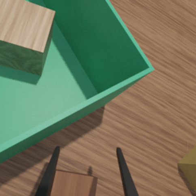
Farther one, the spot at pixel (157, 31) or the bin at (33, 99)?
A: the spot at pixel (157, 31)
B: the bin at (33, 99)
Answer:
A
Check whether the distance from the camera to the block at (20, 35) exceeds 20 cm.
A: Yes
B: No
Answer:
B
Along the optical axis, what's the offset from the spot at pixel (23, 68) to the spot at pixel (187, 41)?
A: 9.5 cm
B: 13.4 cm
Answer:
A
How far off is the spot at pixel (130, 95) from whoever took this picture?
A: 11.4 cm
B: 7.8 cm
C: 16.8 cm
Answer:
C
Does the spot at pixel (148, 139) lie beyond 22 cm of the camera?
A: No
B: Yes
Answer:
A
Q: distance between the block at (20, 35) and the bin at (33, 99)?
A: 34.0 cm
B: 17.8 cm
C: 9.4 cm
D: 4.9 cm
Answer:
D
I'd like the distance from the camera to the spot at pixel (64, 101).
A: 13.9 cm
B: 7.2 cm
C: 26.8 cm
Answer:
A
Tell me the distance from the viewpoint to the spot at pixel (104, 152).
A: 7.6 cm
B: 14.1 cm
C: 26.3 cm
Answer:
B
